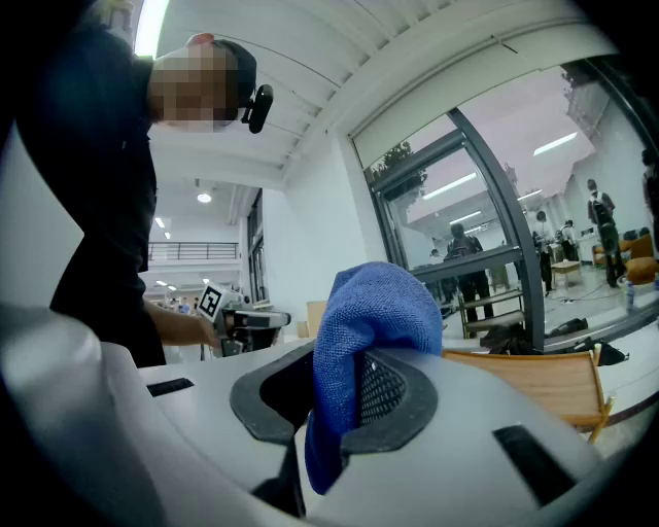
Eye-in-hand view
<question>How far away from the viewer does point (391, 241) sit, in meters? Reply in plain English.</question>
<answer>Roughly 1.22 m from the viewpoint.</answer>
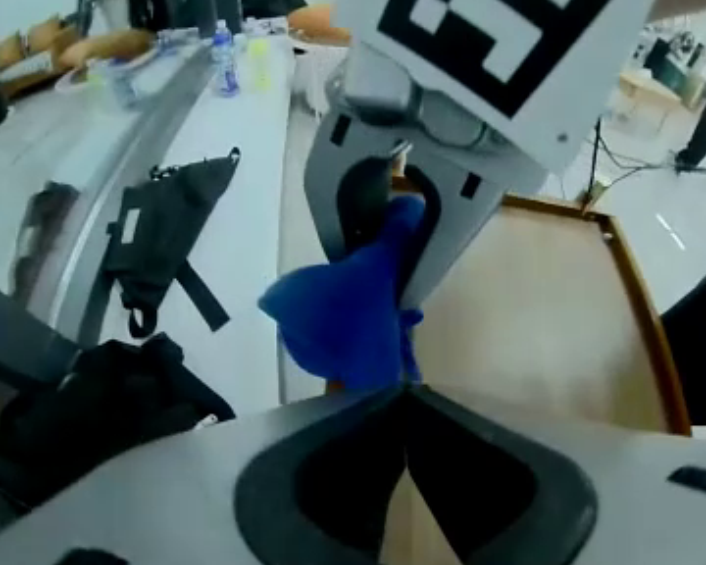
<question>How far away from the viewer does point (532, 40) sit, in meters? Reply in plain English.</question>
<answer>Roughly 0.05 m from the viewpoint.</answer>
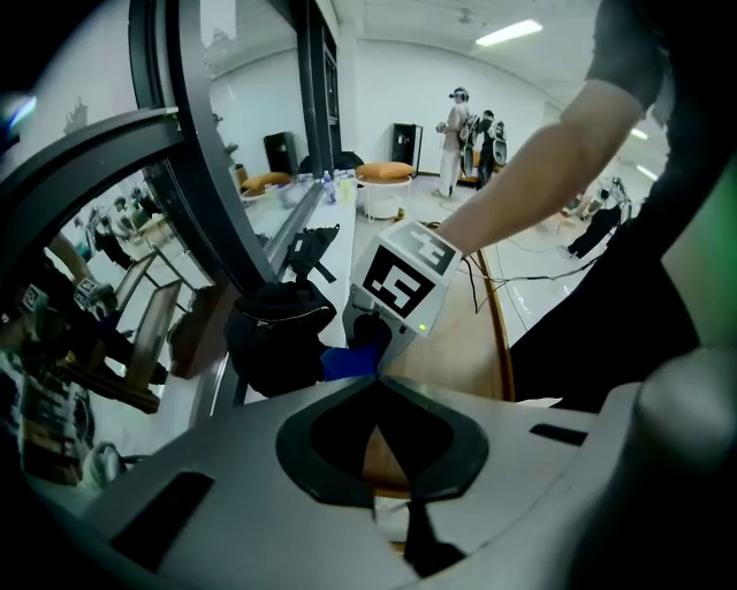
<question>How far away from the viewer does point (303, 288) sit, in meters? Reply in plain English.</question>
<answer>Roughly 0.67 m from the viewpoint.</answer>
